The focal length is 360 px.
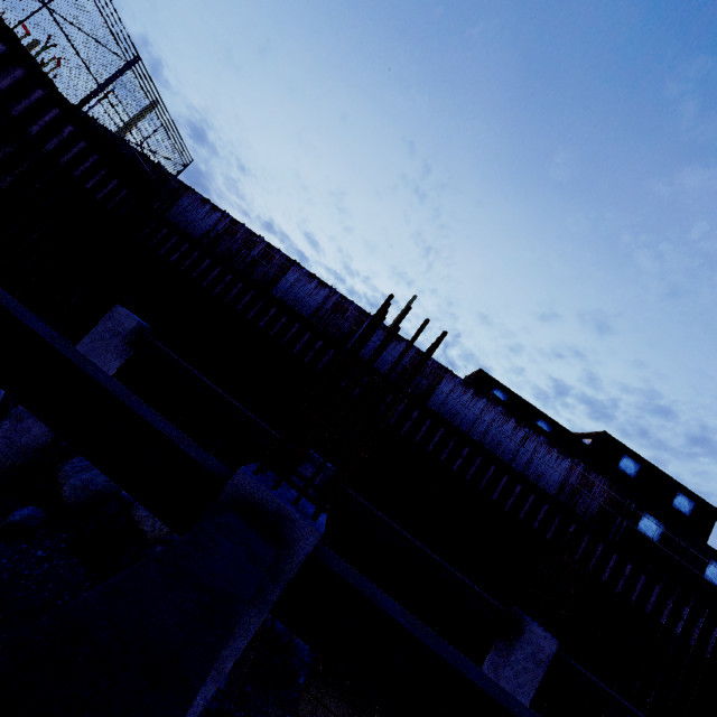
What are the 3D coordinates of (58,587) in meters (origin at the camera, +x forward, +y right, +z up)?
(5.89, -4.92, -3.76)

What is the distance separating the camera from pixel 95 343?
7.19 metres

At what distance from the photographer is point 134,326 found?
735cm

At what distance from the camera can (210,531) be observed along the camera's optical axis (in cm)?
146

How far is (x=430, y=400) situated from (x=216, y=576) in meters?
13.8

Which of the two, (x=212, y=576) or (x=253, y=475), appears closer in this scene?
(x=212, y=576)

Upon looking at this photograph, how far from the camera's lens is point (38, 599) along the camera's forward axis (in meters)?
5.61

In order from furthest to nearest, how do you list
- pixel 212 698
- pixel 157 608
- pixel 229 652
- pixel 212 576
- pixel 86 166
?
pixel 86 166 → pixel 212 698 → pixel 229 652 → pixel 212 576 → pixel 157 608

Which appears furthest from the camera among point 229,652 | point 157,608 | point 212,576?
point 229,652

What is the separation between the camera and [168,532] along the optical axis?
784 centimetres

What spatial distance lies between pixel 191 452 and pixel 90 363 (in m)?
1.03

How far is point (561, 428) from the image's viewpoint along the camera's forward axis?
1953 centimetres

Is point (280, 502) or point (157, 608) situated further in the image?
point (280, 502)

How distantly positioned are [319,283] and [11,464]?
1122 centimetres

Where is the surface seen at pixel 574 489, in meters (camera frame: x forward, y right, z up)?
(13.99, 8.42, -5.09)

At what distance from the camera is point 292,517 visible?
2.02 m

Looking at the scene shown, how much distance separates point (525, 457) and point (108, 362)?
14128mm

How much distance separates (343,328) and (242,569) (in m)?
13.8

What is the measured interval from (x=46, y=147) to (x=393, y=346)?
40.0 feet

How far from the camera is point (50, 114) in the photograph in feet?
29.6

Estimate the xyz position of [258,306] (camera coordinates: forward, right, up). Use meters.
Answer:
(12.45, -3.48, 1.81)

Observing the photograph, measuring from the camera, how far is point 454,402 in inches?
571

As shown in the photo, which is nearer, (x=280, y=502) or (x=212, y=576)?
(x=212, y=576)
